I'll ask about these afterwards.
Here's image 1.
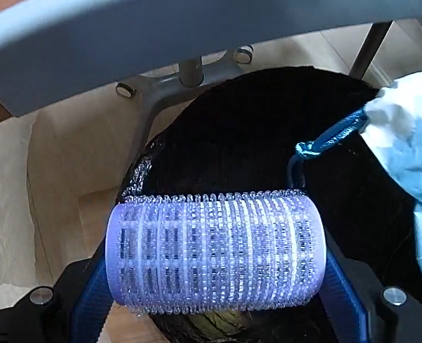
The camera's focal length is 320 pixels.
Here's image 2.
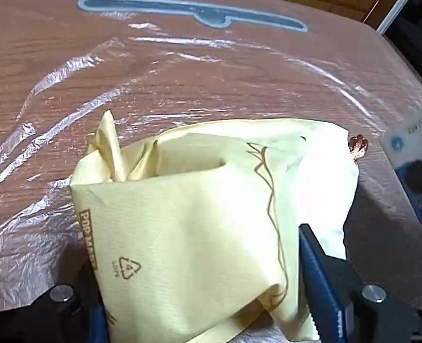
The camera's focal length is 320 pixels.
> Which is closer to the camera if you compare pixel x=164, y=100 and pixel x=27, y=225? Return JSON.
{"result": "pixel x=27, y=225"}
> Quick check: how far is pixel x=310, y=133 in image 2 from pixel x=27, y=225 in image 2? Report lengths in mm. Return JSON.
{"result_mm": 150}
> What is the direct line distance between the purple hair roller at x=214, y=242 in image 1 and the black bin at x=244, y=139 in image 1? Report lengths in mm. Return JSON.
{"result_mm": 147}
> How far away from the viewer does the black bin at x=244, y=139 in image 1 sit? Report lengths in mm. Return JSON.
{"result_mm": 231}
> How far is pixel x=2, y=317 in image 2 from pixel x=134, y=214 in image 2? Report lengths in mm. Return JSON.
{"result_mm": 50}
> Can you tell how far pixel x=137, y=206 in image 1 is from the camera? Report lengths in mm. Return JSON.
{"result_mm": 103}
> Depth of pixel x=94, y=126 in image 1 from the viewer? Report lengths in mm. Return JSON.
{"result_mm": 985}
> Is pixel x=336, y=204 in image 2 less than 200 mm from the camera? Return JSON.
{"result": true}
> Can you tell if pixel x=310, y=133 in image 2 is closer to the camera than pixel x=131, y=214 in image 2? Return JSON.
{"result": false}
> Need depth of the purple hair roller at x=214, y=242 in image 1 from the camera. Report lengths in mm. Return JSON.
{"result_mm": 93}
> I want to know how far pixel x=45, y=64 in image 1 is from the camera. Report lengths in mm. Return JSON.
{"result_mm": 81}
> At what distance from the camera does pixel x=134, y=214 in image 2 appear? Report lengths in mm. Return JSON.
{"result_mm": 80}
